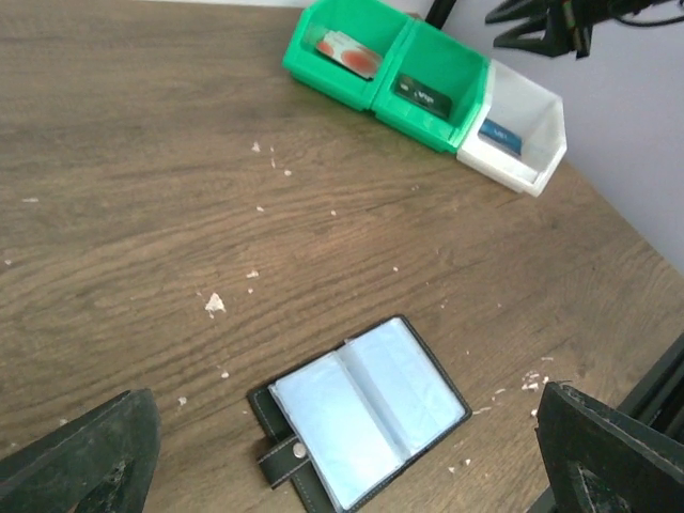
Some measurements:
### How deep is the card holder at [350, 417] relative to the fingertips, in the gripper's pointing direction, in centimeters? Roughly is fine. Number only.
15

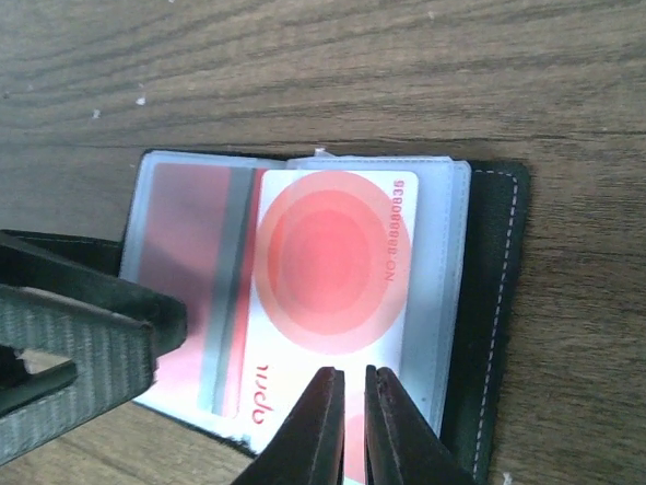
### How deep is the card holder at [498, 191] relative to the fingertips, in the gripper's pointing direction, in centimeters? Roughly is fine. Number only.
4

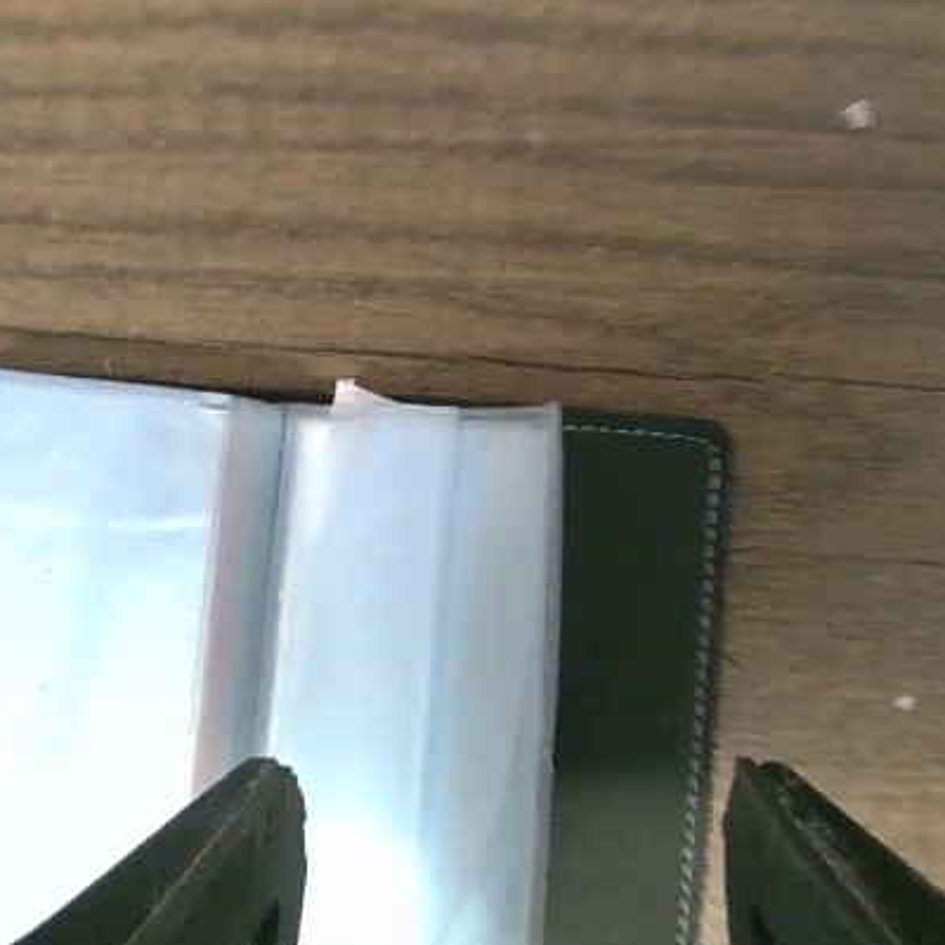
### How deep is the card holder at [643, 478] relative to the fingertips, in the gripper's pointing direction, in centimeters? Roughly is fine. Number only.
7

